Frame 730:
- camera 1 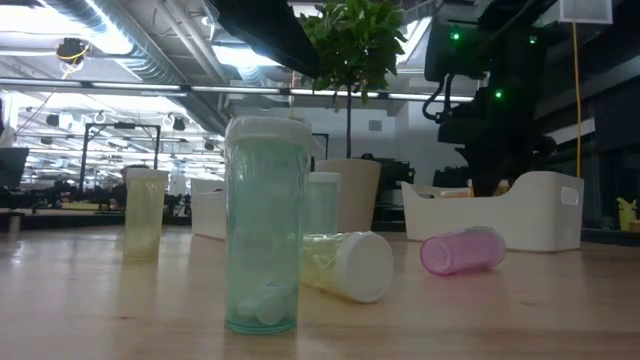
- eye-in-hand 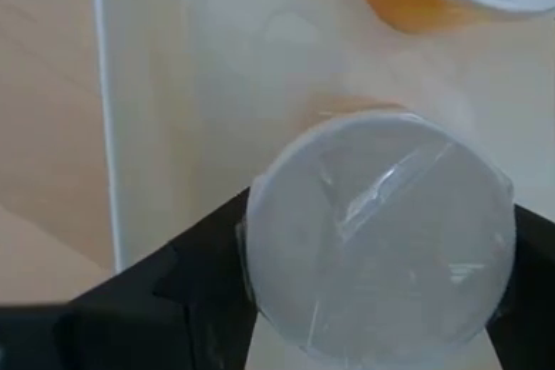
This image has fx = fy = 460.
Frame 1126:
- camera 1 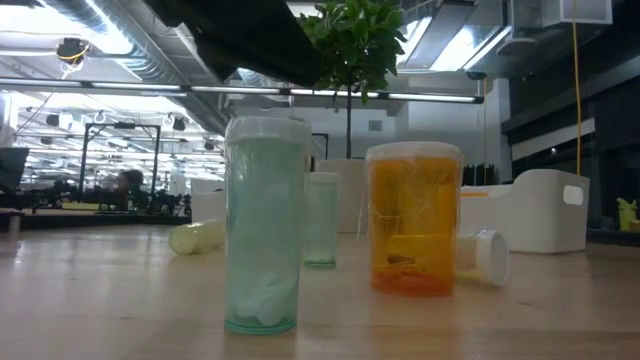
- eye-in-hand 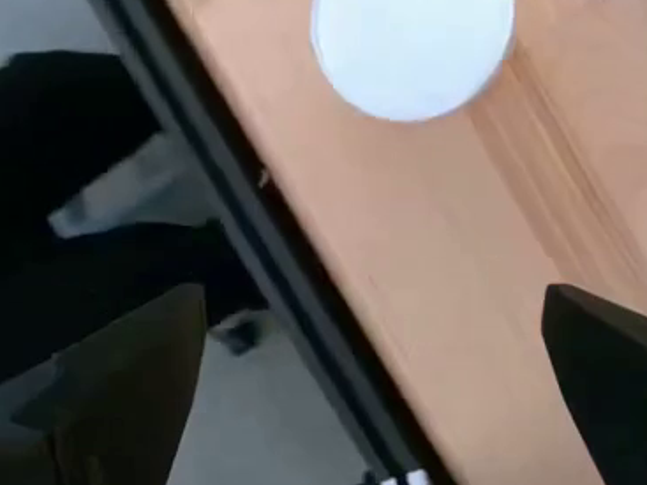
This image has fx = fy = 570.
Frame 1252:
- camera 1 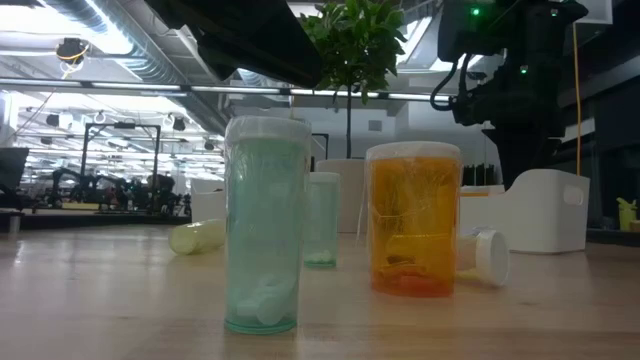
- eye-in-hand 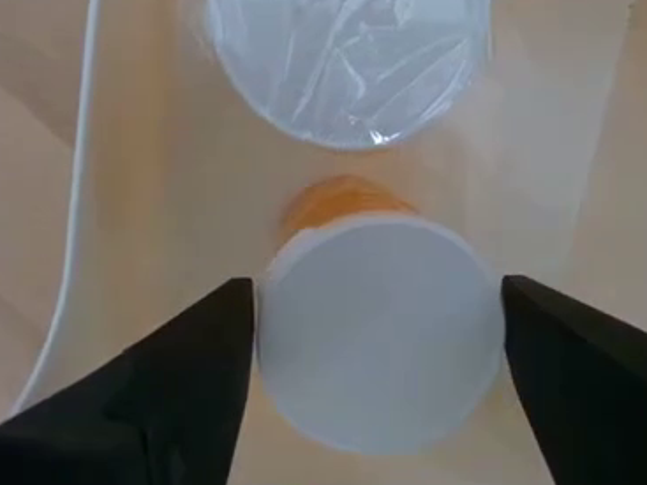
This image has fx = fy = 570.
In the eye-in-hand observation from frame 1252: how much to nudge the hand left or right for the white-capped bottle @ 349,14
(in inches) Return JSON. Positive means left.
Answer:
{"left_in": 0.3}
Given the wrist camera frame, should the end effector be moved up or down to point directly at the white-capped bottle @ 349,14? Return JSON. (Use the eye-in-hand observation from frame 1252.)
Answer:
{"value": "up"}
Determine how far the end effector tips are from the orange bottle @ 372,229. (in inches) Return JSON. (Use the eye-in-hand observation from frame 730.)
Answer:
{"value_in": 1.4}
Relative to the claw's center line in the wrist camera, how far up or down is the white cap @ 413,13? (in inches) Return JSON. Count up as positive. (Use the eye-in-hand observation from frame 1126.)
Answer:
{"up_in": 2.0}
